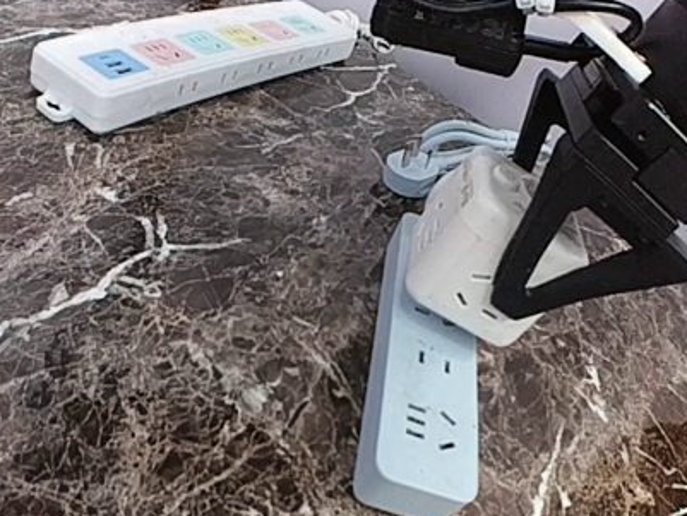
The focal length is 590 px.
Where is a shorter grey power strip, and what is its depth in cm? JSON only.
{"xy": [417, 472], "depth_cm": 21.2}
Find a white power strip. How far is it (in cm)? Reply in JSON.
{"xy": [108, 78], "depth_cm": 29.6}
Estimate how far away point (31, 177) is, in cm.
26.7
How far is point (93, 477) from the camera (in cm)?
18.9
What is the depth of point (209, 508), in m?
0.200
